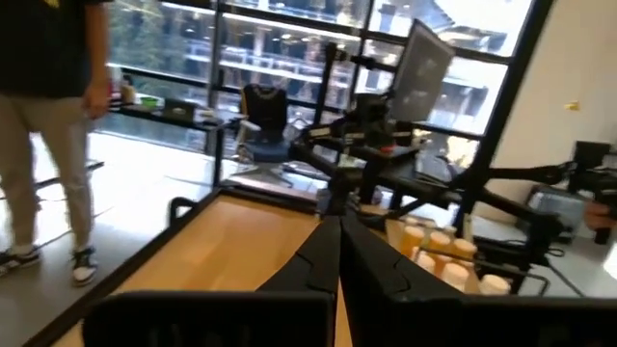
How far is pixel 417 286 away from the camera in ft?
0.198

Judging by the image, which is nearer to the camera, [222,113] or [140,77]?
[222,113]

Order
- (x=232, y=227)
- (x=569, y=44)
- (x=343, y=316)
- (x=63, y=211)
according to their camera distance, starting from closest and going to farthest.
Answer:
1. (x=343, y=316)
2. (x=232, y=227)
3. (x=63, y=211)
4. (x=569, y=44)

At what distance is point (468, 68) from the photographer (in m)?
3.179

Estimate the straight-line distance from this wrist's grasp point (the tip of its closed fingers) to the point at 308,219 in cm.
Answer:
79.6

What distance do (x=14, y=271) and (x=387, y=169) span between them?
1947mm

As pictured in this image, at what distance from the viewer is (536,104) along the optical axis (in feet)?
8.670

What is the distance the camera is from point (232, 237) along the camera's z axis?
743 millimetres

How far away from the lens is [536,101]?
2.636 metres

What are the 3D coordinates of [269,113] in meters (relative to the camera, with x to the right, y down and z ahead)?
(-0.424, -0.642, 3.172)

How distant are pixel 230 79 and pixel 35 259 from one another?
8.227ft

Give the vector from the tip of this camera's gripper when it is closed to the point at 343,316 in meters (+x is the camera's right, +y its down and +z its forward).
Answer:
(0.049, 0.237, 0.459)

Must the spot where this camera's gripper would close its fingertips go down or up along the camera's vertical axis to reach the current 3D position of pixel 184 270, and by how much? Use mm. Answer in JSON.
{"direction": "down", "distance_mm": 164}

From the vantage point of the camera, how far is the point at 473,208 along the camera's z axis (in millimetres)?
903

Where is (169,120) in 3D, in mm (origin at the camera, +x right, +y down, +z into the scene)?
(-970, -380, 2123)

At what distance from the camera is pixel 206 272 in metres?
0.615

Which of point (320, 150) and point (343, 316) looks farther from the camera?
point (320, 150)

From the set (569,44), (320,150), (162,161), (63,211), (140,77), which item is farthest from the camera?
(140,77)

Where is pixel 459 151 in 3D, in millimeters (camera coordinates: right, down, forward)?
(1658, -276, 3478)

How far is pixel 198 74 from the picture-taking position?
3.565 metres

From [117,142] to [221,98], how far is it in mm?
1309

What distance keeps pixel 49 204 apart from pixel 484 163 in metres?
2.703

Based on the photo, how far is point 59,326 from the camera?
0.437m

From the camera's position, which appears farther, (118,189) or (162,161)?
(162,161)

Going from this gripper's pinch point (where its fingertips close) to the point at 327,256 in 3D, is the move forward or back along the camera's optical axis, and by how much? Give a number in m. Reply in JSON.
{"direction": "back", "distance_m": 0.036}

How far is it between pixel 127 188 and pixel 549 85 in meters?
3.657

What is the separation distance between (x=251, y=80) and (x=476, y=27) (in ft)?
7.837
